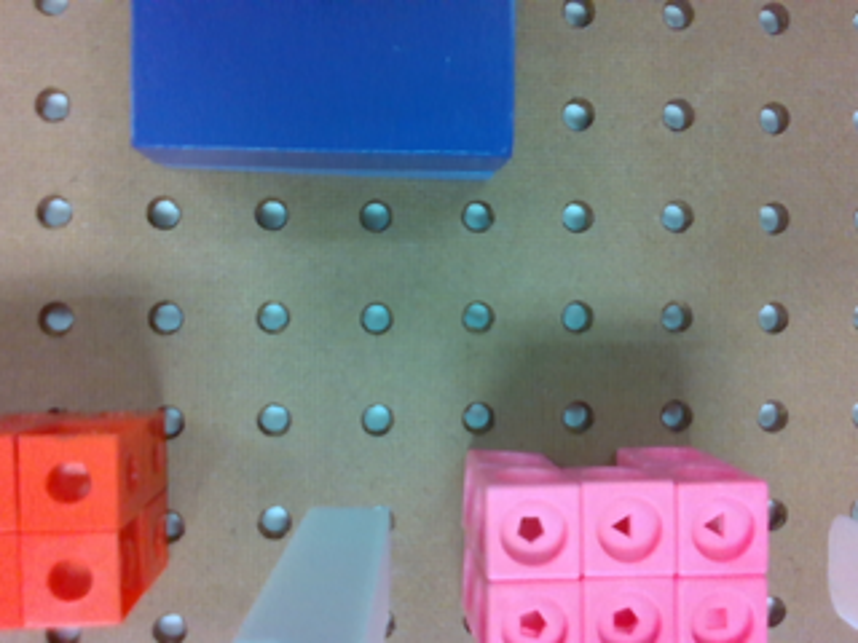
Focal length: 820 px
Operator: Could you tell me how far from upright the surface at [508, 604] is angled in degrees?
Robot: 82
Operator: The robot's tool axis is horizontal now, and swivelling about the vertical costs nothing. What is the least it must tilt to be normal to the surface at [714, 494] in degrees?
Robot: 78
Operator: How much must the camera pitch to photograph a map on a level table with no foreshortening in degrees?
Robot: 5
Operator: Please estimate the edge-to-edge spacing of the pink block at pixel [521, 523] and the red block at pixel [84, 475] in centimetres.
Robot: 7.0
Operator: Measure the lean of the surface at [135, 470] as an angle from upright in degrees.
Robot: 1
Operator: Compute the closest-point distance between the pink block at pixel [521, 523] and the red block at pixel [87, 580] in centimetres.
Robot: 7.0
